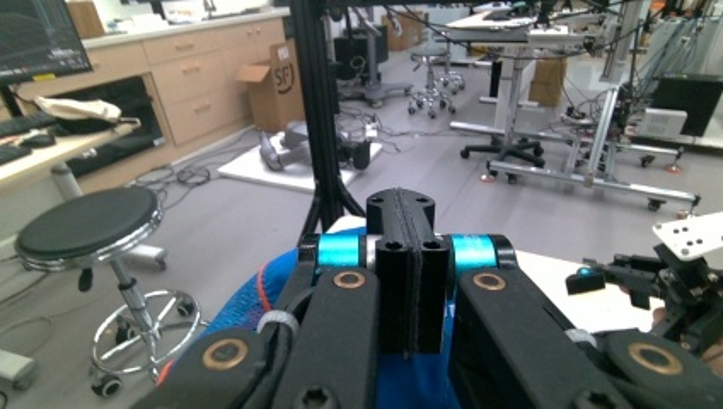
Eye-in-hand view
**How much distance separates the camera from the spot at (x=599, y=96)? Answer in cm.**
282 cm

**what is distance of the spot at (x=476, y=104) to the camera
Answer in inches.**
129 in

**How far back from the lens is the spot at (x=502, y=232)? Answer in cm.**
167 cm

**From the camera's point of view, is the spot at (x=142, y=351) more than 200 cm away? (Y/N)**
N

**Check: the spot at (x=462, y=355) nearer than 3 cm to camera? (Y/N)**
N

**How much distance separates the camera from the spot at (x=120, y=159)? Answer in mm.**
2315 mm

